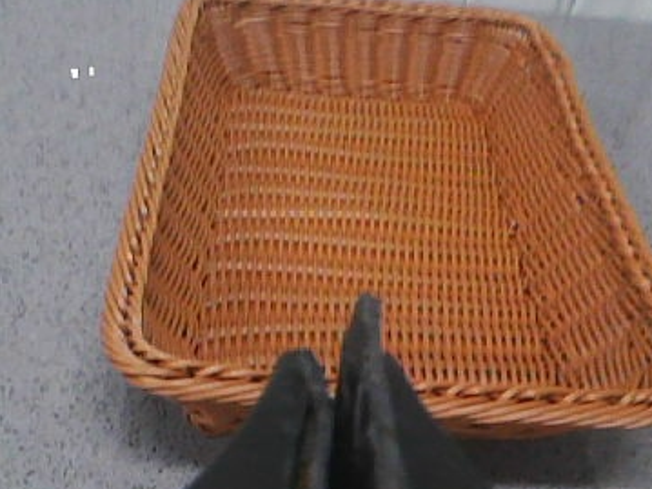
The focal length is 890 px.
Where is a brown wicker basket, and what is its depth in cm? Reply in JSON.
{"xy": [347, 146], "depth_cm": 55.5}
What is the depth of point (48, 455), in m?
0.372
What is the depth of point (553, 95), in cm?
53.5
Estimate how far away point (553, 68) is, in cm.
55.1
